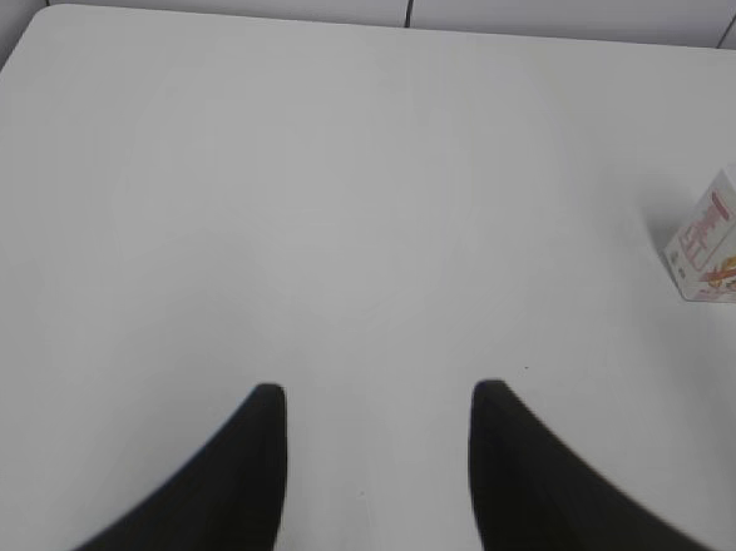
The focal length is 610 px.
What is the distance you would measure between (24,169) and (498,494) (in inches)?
19.42

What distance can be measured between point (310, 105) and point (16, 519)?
39.4 cm

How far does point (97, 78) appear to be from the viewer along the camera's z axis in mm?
568

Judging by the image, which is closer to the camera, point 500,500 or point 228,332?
point 500,500

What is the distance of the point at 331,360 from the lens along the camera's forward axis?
15.57 inches

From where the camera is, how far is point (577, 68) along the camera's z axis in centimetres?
64.2

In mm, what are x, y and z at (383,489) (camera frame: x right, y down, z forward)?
(8, 117, 347)

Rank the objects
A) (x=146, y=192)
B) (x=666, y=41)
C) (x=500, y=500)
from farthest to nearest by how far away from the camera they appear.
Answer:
1. (x=666, y=41)
2. (x=146, y=192)
3. (x=500, y=500)

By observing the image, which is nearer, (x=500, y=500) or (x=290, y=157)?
(x=500, y=500)

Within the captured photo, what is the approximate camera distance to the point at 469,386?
0.391 meters

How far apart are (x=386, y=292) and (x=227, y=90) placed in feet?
0.894

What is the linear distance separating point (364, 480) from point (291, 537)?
48 millimetres

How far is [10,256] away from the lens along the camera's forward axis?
1.408 ft

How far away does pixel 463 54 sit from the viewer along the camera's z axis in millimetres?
646

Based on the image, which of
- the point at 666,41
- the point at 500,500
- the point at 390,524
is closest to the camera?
the point at 500,500

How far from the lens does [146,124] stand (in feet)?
1.742

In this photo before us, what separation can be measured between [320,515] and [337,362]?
0.093 m

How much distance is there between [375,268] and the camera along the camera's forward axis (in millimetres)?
447

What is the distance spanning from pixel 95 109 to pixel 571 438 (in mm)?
464

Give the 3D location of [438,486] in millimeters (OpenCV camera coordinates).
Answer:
(39, 117, 350)

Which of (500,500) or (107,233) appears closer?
(500,500)

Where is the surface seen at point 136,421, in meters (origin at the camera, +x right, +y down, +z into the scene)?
(-0.133, 0.084, 0.360)

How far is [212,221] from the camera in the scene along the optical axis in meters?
0.464
